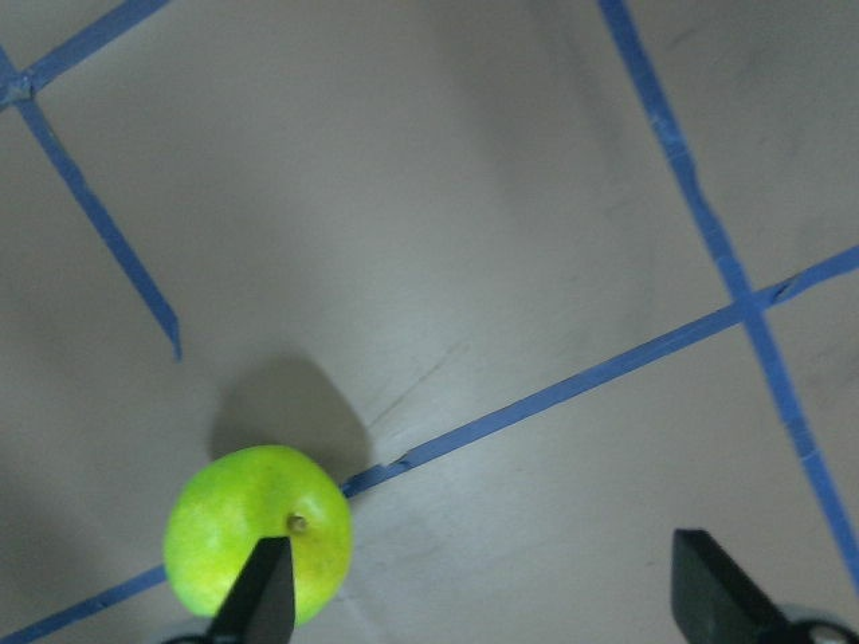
How far in front of the end effector tip, along its axis, is the apple? In centimetres, please. A rough figure will do. Say it as you would aloud.
Answer:
ten centimetres
How much do the fingers need to go left or right to get in line with the apple? In centimetres, please. A rough figure will do. Say it as you would aloud.
Answer:
eight centimetres to the left
